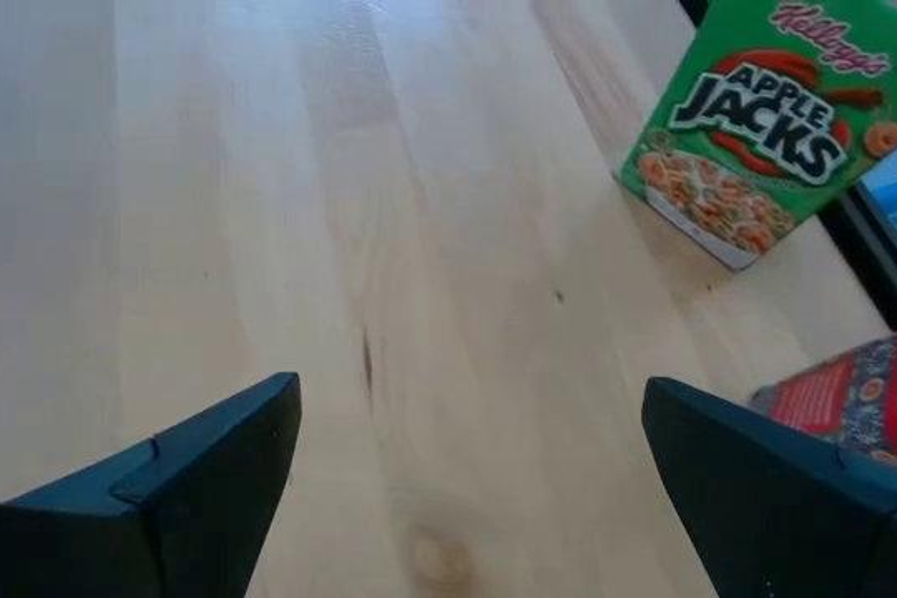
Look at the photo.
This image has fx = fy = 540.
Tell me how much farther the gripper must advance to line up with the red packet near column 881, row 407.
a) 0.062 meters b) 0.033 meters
b
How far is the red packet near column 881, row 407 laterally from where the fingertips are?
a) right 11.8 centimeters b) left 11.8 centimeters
a
